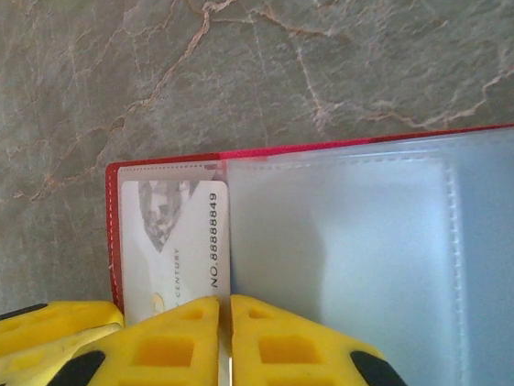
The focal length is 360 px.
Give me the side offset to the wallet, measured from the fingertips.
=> 30 mm to the right.
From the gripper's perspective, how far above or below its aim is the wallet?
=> Approximately 32 mm up.
